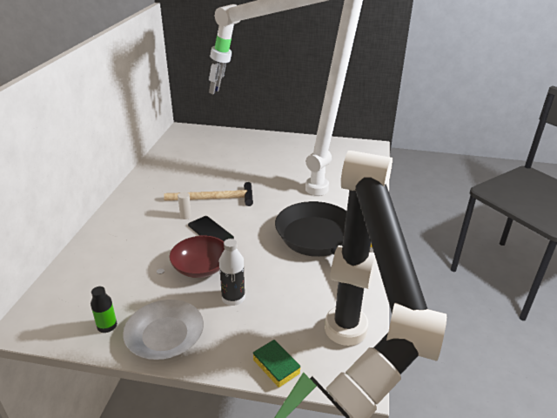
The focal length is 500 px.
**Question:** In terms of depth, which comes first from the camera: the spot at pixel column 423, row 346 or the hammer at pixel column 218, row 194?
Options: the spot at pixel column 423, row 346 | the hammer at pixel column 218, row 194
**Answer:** the spot at pixel column 423, row 346

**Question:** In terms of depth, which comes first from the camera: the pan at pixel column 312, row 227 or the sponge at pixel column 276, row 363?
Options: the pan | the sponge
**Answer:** the sponge

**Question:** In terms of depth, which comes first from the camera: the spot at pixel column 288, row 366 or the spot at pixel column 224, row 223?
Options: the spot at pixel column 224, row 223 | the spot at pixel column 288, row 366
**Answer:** the spot at pixel column 288, row 366

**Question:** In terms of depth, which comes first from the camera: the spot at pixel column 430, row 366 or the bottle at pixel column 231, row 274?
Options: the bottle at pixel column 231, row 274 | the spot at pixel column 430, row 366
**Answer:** the bottle at pixel column 231, row 274

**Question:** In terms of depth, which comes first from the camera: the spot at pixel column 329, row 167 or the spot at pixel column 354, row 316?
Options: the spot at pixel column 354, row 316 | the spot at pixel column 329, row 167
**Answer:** the spot at pixel column 354, row 316

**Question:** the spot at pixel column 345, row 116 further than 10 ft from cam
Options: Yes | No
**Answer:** No

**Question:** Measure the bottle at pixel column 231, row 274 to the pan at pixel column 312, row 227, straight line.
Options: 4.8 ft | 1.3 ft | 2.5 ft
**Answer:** 1.3 ft

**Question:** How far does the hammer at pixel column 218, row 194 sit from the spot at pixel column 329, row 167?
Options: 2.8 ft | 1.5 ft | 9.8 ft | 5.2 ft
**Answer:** 1.5 ft

